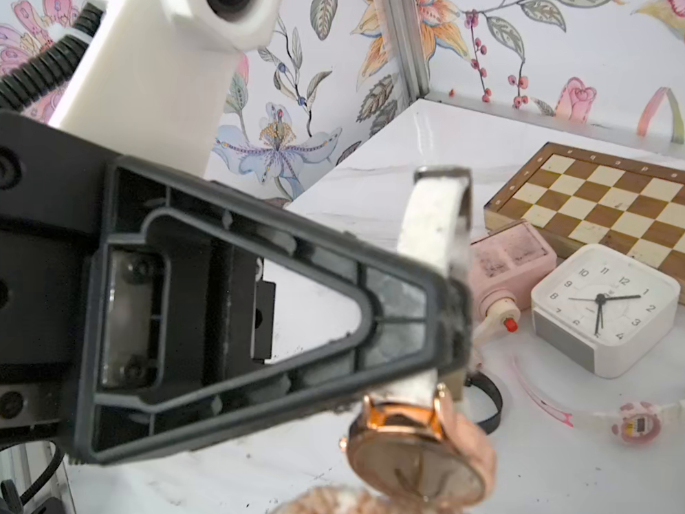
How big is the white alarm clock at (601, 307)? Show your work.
True span ≈ 9.5 cm
Opposite edges: (568, 355), (635, 260)
Span in pixels = √((635 - 568)² + (355 - 260)²) = 116 px
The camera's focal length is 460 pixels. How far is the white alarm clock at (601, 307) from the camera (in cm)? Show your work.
Distance from the camera = focal length · true span / span in pixels = 460 · 9.5 / 116 = 37.7 cm
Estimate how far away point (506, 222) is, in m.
0.492
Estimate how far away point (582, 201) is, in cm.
46.9
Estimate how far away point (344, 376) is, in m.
0.083
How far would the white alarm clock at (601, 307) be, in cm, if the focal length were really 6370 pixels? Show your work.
Distance from the camera = focal length · true span / span in pixels = 6370 · 9.5 / 116 = 521.7 cm
